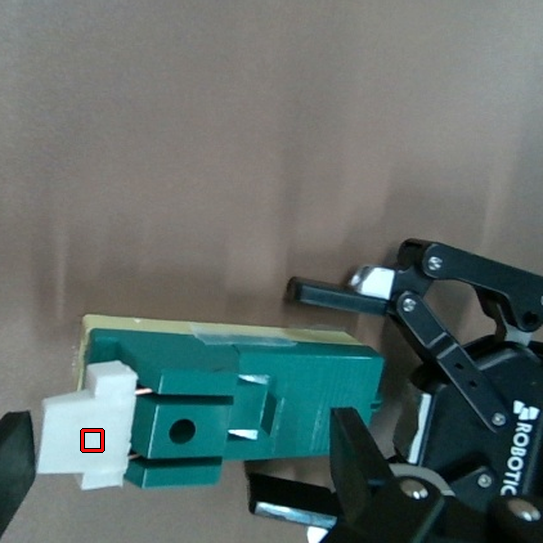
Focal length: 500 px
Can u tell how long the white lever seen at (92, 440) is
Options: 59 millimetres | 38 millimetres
38 millimetres
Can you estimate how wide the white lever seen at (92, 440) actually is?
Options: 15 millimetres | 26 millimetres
26 millimetres
